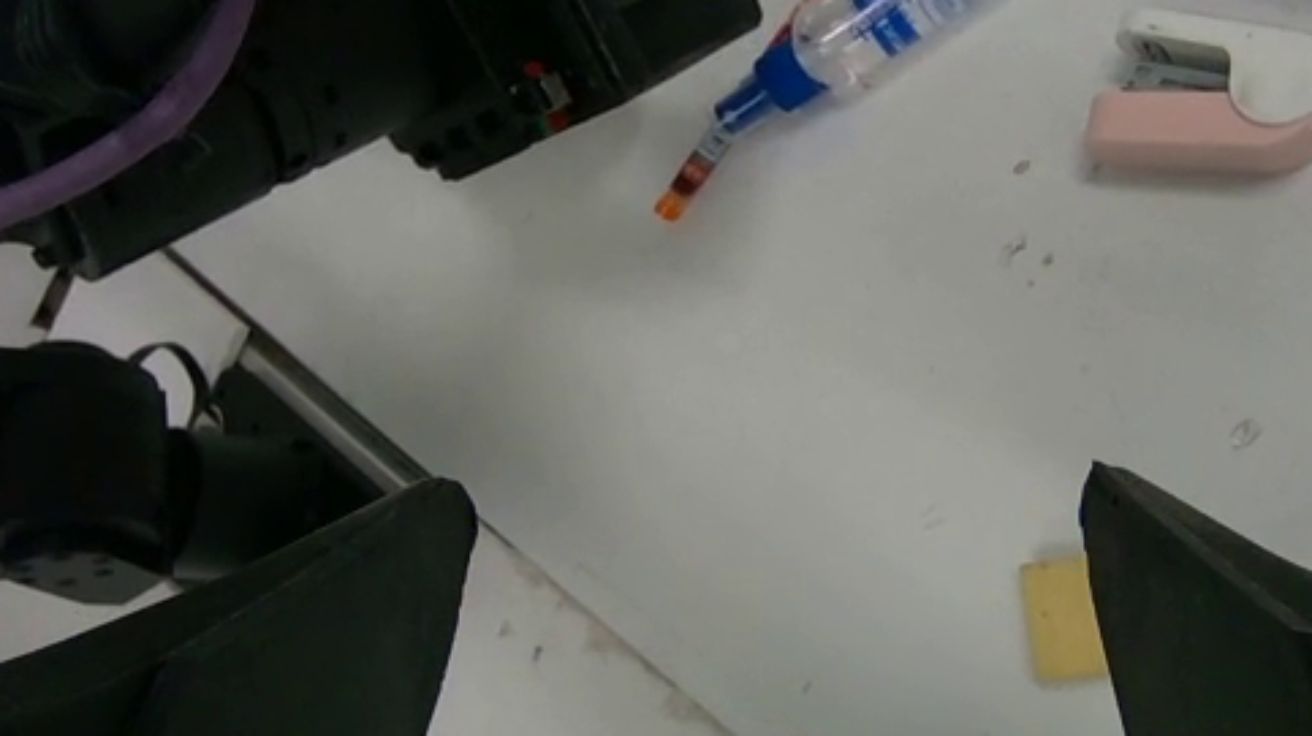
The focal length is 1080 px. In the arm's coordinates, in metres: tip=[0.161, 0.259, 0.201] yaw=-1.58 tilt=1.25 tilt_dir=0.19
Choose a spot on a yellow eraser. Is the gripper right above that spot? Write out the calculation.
Yellow eraser: at (1060, 617)
Spot straight below the gripper: (1137, 601)
Offset right in the image ≈ -0.019 m
Offset up in the image ≈ -0.004 m
Image right, in the arm's axes = (cos(yaw), sin(yaw)) = (cos(-1.58), sin(-1.58)) = (-0.009, -1.000)
Image up, in the arm's axes = (-sin(yaw), cos(yaw)) = (1.000, -0.009)
Move = offset right × image right + offset up × image up = -0.019 × (-0.009, -1.000) + (-0.004) × (1.000, -0.009) = (-0.004, 0.019) m
Target = tip + move = (0.161, 0.259) + (-0.004, 0.019) = (0.157, 0.278) m
Distance to move = √((-0.004)² + 0.019²) = 0.019 m
Lined up (within 0.02 m)? 0.019 < 0.02, so yes
